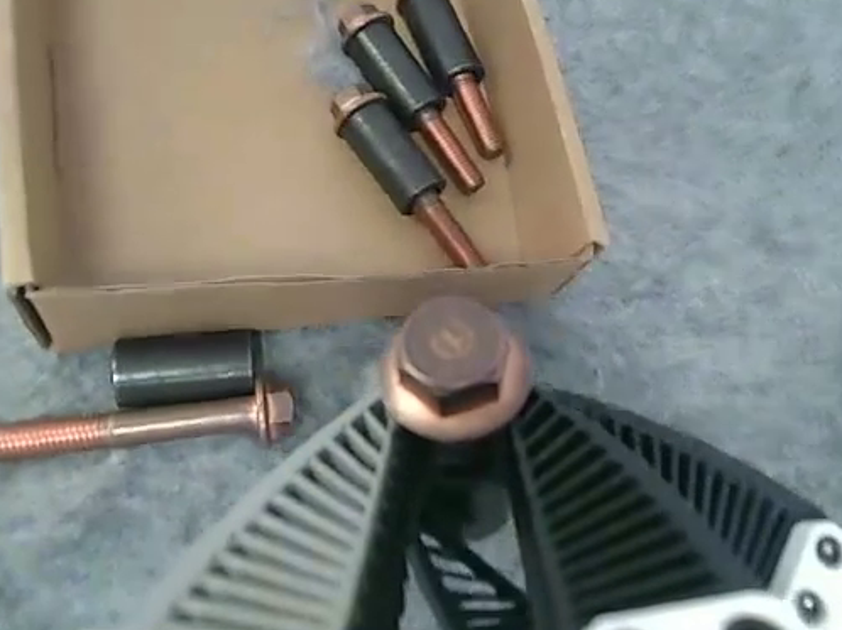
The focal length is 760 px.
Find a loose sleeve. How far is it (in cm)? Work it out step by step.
Pixel: (186, 369)
Edge pixels: (184, 335), (190, 402)
Size in pixels = √((190 − 184)² + (402 − 335)²) = 67 px
Real size ≈ 1.8 cm
Depth = focal length × real size ÷ size in pixels = 760 × 1.8 ÷ 67 = 20.4 cm
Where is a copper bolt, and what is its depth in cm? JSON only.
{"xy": [453, 358], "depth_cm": 11.3}
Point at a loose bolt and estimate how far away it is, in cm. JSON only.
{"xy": [129, 429], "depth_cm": 20.2}
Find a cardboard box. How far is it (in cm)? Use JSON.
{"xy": [186, 117], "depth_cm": 25.2}
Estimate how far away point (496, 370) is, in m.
0.114
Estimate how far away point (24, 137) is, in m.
0.198
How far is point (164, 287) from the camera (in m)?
0.187
